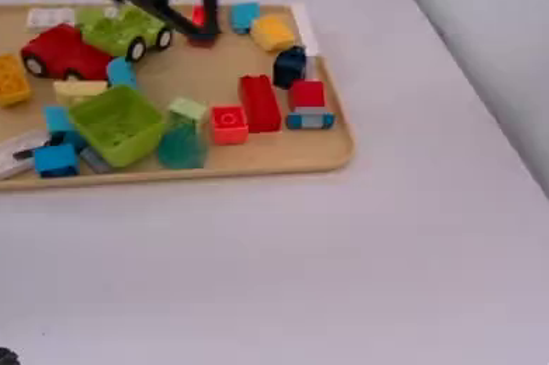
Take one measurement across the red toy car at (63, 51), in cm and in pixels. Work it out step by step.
Real size: about 7.8 cm
Opposite edges: (21, 51), (103, 51)
Size in pixels = 103 - 21 = 82 px
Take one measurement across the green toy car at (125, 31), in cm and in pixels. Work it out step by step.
Real size: about 9.8 cm
Opposite edges: (79, 9), (164, 50)
Size in pixels = sqrt((164 - 79)^2 + (50 - 9)^2) = 94 px
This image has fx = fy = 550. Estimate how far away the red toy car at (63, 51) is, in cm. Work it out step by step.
Depth = focal length * real size / size in pixels = 550 * 7.8 / 82 = 52.3 cm
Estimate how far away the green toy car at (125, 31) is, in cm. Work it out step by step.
Depth = focal length * real size / size in pixels = 550 * 9.8 / 94 = 57.3 cm
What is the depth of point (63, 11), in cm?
61.7
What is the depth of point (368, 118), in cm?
59.2
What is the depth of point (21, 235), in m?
0.441
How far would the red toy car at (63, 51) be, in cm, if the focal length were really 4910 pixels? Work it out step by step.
Depth = focal length * real size / size in pixels = 4910 * 7.8 / 82 = 467.0 cm
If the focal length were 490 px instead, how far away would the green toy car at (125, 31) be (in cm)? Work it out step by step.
Depth = focal length * real size / size in pixels = 490 * 9.8 / 94 = 51.1 cm
